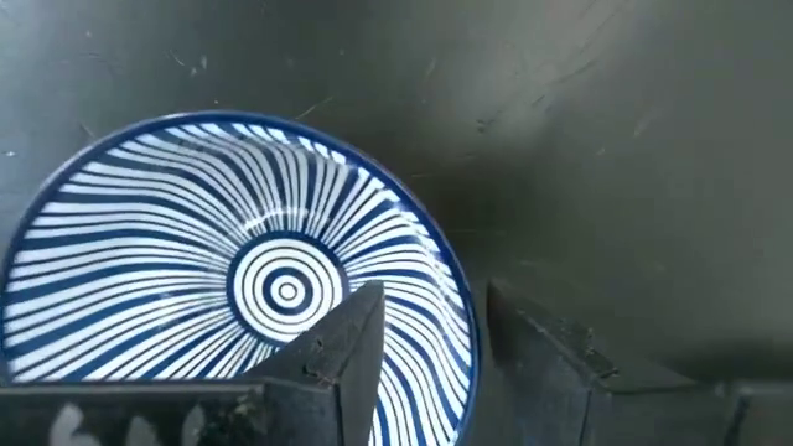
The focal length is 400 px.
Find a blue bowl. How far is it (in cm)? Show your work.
Position in the image: (213, 223)
Edges: (18, 230), (471, 305)
Span in pixels = sqrt((471 - 18)^2 + (305 - 230)^2) = 459 px
Real span ≈ 14.5 cm
Distance = focal length * real span / span in pixels = 400 * 14.5 / 459 = 12.6 cm
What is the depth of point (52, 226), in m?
0.12
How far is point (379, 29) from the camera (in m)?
0.14
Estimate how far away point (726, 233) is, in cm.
15.4
